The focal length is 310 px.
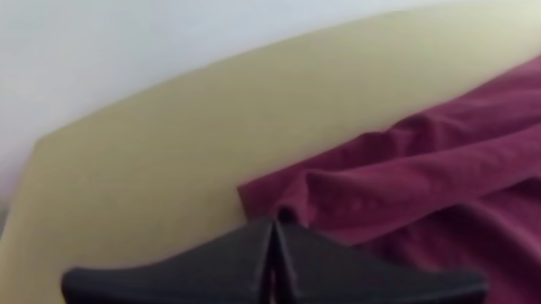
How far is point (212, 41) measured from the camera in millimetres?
498

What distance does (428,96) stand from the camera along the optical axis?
0.262 metres

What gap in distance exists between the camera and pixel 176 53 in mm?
496

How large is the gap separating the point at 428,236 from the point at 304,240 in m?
0.142

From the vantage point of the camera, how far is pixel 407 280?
4.5 centimetres

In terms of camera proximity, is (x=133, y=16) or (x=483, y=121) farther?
(x=133, y=16)

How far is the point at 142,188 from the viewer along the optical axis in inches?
10.44

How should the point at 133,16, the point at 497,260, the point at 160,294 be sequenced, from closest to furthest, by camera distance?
the point at 160,294, the point at 497,260, the point at 133,16

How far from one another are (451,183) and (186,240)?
190mm

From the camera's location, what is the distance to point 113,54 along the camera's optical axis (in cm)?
46.4

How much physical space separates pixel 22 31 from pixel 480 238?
25.68 inches

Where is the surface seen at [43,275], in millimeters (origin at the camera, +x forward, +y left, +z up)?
(215, 210, -116)

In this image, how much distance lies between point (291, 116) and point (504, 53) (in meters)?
0.276

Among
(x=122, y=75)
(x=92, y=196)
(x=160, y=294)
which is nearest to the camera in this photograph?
(x=160, y=294)

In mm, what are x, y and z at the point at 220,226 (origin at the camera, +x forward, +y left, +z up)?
(219, 36, -54)

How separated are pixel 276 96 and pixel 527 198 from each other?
249mm

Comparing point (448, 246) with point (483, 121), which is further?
point (483, 121)

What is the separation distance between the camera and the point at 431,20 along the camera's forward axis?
0.367m

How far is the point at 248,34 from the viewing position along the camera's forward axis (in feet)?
1.657

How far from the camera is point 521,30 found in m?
0.312

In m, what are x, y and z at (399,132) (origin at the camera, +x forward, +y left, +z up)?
(0.233, -0.103, 0.015)

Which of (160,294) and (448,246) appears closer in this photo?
(160,294)

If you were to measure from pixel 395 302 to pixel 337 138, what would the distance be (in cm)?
22.1
